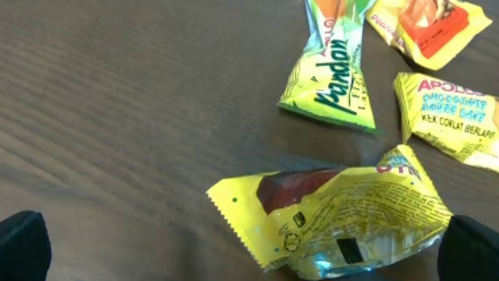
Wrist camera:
Looking through the camera, the yellow snack packet at [333, 222] is about 0.181 m away.
The breadth of the yellow snack packet at [333, 222] is about 0.046 m.
Physically, the yellow snack packet at [333, 222] is about 0.092 m in length.
